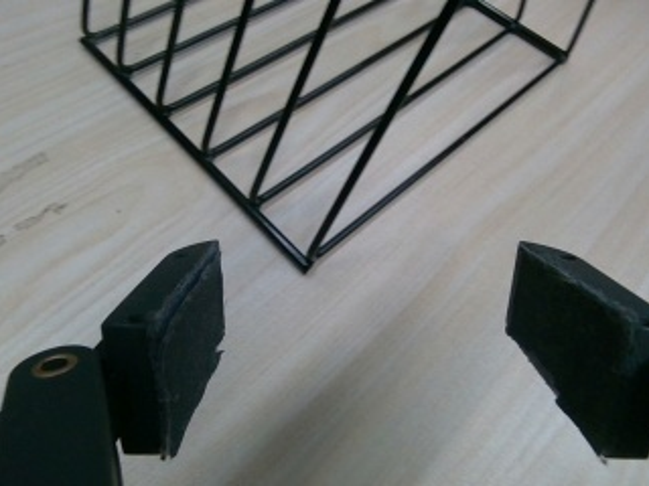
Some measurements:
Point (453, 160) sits 20 centimeters from the camera.
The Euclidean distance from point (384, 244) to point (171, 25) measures 14 centimeters.
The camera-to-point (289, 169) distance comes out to 19 centimeters.
